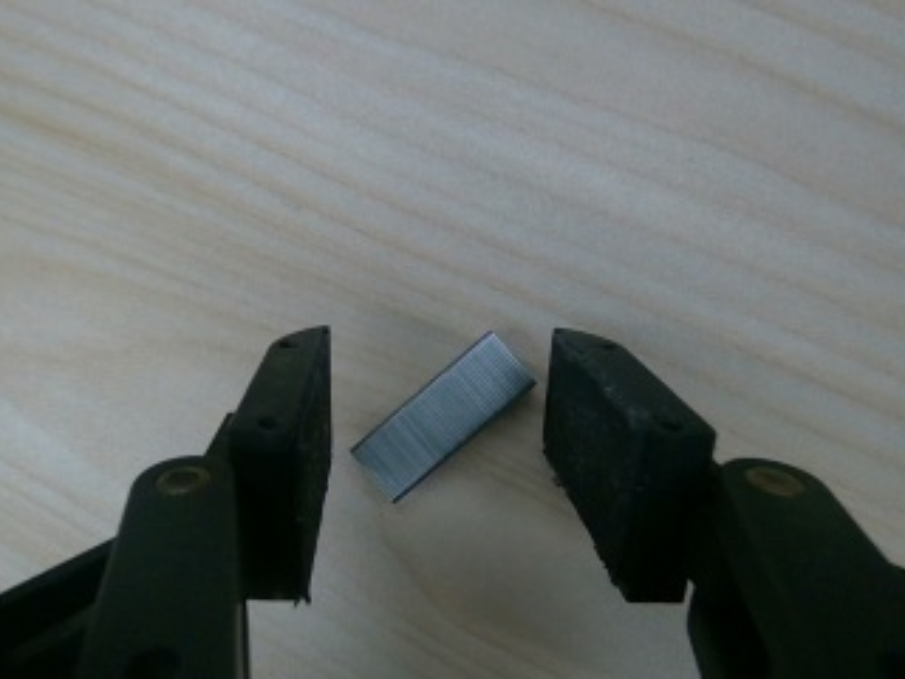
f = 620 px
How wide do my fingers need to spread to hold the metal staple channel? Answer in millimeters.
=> 12
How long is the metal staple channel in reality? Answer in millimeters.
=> 33
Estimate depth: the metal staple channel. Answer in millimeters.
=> 111
